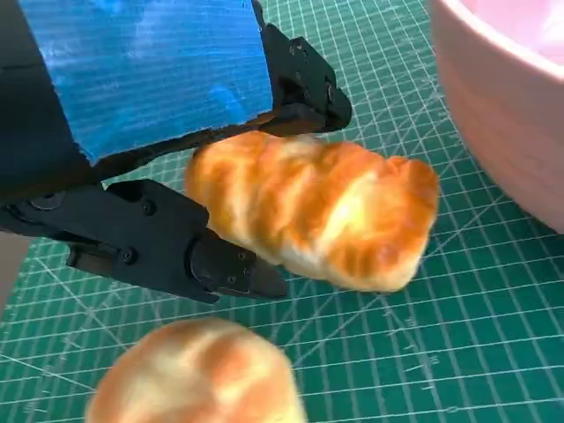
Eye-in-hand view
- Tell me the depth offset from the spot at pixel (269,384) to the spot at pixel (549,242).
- 1.4 in.
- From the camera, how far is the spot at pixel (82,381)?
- 6.1 in.
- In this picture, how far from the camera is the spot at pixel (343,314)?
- 5.7 in.
